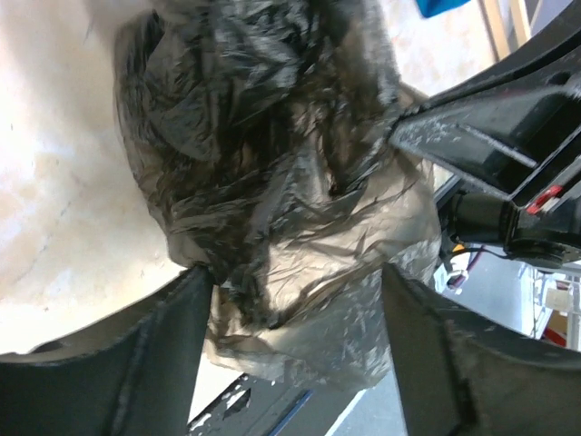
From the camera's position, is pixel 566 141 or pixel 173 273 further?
pixel 173 273

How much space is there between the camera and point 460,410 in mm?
75

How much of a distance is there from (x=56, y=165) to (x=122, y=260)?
0.058m

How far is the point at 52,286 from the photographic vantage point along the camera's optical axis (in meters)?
0.188

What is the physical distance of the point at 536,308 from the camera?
0.882 meters

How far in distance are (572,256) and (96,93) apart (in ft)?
1.394

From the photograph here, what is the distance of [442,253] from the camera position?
47.4cm

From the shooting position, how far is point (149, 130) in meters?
0.186

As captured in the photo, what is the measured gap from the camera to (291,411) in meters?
0.320

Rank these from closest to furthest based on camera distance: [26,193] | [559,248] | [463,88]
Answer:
1. [26,193]
2. [463,88]
3. [559,248]

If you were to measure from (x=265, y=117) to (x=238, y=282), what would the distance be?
2.76 inches

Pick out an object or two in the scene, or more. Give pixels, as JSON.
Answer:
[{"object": "bag", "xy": [268, 163]}]

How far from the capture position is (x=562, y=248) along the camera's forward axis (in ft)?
1.238

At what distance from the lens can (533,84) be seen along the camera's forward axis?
0.597ft

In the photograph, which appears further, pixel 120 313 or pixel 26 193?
pixel 26 193

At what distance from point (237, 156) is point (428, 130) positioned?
9.8 cm

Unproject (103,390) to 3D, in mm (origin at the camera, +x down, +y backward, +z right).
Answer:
(28, -64, -31)

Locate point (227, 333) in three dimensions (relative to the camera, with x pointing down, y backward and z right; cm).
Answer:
(4.3, -14.7, -2.4)
